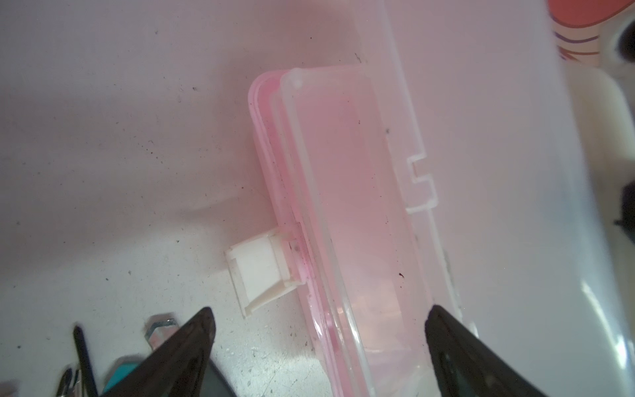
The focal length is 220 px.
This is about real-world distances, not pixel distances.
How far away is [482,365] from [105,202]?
23.8cm

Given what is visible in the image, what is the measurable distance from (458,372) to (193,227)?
0.201 m

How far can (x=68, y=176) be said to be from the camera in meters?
0.161

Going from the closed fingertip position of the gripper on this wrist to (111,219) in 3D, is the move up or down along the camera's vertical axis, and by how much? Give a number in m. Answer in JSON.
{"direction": "up", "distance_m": 0.033}

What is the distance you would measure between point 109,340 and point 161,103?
179 mm

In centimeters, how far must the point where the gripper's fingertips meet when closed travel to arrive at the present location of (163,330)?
15.1

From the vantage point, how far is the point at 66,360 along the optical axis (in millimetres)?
144

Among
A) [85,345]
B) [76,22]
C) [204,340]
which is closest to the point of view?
[204,340]

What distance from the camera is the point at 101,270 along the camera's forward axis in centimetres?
16.0

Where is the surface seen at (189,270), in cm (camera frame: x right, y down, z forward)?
(-11.0, 6.0, 18.8)

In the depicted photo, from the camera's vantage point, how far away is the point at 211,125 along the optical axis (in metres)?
0.220

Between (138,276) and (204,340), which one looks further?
(138,276)

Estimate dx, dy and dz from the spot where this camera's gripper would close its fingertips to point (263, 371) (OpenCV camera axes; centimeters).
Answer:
(-5.1, 10.0, 10.9)

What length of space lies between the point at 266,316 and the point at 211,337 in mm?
131

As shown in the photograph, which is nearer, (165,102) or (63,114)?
(63,114)

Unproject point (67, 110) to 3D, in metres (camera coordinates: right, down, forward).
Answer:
(-0.190, -0.060, 0.167)

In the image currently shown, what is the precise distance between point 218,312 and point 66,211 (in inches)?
5.10

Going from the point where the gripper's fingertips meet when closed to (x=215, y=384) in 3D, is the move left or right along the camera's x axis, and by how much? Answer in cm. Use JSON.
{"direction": "left", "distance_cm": 8.0}

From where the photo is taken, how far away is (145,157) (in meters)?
0.187

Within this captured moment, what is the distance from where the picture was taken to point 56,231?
0.499 feet

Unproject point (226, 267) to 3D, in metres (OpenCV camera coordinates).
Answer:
(-0.085, 0.062, 0.203)

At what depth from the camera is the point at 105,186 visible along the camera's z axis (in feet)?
0.558

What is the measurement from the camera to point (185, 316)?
181 mm

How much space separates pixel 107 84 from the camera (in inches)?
7.21

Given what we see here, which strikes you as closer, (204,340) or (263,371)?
(204,340)

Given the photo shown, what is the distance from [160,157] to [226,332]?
0.154 metres

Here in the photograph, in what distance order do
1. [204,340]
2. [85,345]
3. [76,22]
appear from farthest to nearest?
1. [76,22]
2. [85,345]
3. [204,340]
